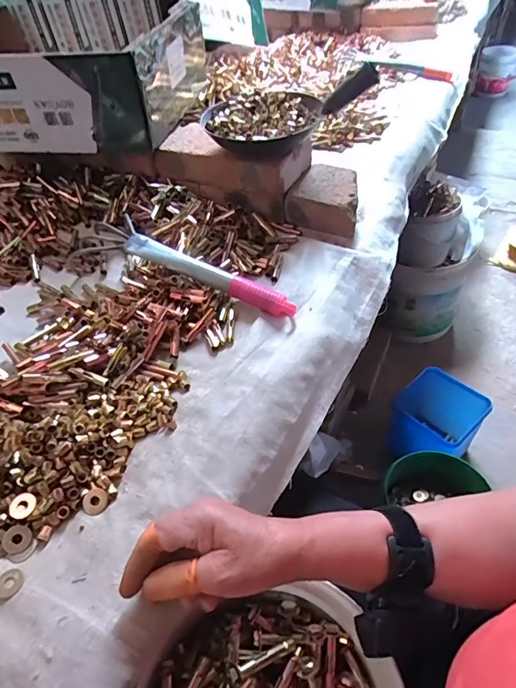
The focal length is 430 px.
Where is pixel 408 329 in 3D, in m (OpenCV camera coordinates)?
(0.393, -0.037, 1.131)

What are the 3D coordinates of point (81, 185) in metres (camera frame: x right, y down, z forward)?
(-0.298, -0.269, 0.735)

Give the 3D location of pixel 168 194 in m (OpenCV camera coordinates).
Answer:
(-0.135, -0.225, 0.654)

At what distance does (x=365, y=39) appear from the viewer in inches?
47.89

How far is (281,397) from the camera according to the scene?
462mm

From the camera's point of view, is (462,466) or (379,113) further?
(379,113)

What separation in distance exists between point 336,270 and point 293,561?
1.241 ft

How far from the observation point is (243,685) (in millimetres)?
341

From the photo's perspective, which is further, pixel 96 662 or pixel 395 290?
pixel 395 290

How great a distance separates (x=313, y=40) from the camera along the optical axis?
1.273m

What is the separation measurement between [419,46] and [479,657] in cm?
150.3

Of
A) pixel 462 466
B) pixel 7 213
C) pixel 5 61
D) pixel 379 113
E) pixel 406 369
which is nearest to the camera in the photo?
pixel 5 61

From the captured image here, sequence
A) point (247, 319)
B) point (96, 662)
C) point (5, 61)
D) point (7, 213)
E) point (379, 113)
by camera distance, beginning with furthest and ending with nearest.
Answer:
point (379, 113), point (7, 213), point (5, 61), point (247, 319), point (96, 662)

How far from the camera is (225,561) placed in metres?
0.302

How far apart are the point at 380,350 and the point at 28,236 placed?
80.9cm

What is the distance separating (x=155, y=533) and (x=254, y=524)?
72mm

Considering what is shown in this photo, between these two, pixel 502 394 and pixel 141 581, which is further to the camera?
pixel 502 394

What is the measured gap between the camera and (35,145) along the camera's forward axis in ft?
2.267

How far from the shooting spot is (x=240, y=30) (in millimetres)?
1060

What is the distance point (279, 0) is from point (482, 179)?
95.1 cm

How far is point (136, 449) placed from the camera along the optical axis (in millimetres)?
421

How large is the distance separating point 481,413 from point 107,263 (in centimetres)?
72.3

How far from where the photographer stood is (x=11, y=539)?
1.187 ft
